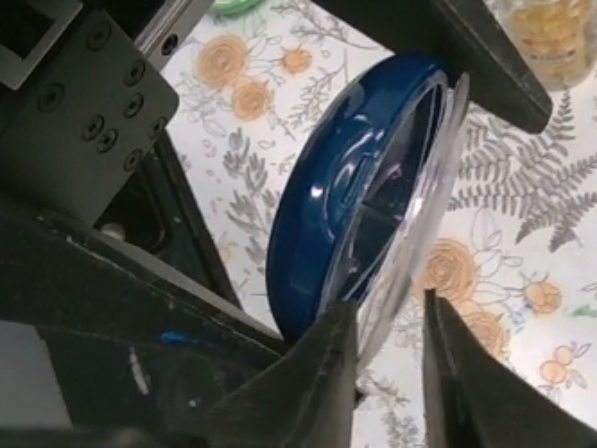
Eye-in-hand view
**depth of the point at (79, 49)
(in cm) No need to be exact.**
14 centimeters

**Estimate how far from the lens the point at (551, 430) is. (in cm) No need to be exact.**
8 centimeters

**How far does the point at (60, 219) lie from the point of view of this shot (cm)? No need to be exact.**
13 centimeters

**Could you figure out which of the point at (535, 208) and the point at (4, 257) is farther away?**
the point at (535, 208)

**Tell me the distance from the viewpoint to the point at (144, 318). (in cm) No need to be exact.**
13 centimeters

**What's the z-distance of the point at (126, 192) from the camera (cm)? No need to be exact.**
48 centimeters

